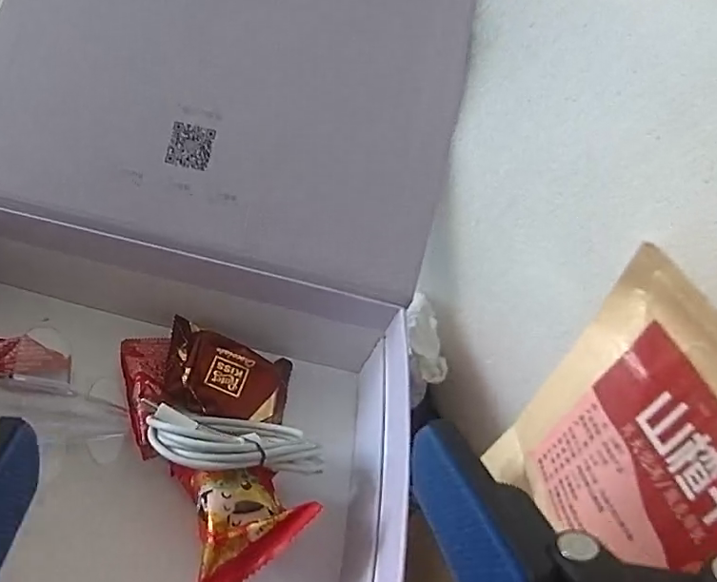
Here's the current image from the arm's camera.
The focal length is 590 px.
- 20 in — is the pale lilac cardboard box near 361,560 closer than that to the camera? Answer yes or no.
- yes
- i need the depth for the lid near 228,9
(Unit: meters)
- roughly 0.238 m
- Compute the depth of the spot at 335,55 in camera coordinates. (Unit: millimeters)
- roughly 248 mm
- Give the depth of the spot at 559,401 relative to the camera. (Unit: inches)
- roughly 7.0 in
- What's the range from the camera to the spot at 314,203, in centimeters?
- roughly 25.3 cm
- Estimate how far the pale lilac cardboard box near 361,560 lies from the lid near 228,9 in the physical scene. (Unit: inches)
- roughly 9.6 in
